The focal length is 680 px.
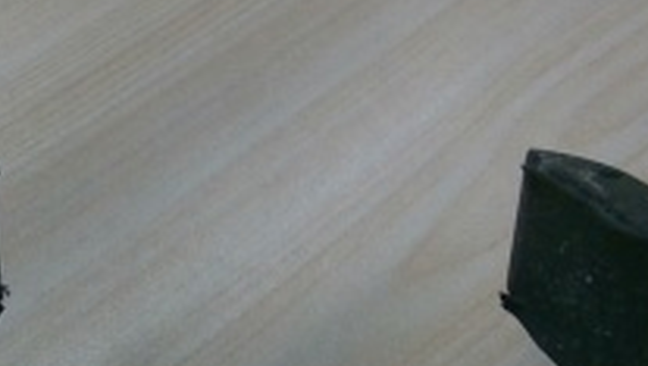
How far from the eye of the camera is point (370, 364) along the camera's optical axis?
0.14 metres

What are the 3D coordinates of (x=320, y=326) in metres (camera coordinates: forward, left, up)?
(0.140, 0.001, -0.029)

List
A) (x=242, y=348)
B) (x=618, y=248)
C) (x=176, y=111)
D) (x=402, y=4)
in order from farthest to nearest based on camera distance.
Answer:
(x=402, y=4), (x=176, y=111), (x=242, y=348), (x=618, y=248)

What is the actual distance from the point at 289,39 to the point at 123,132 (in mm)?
48

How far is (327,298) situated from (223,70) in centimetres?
6.1

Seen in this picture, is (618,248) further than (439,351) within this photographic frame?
No

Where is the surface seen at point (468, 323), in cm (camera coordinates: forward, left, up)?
(14.4, -2.7, -2.8)

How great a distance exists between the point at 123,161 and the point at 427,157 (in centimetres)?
6.9

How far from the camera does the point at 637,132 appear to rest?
16.8 centimetres

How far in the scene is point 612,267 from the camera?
0.279 feet

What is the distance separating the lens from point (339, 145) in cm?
15.9

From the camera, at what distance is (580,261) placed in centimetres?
9.0

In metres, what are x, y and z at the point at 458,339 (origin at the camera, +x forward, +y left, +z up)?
(0.142, -0.025, -0.030)

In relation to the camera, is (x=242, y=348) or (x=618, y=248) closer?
(x=618, y=248)

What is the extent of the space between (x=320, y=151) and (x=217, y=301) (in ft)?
0.14

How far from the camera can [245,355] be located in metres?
0.14

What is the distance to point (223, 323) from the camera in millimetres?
138

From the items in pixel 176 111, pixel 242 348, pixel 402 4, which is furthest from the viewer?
pixel 402 4

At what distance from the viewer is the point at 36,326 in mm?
133

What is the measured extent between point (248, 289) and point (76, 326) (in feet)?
0.12

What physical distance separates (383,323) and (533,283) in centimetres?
4.7

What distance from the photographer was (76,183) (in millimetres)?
148

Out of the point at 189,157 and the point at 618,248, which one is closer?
the point at 618,248
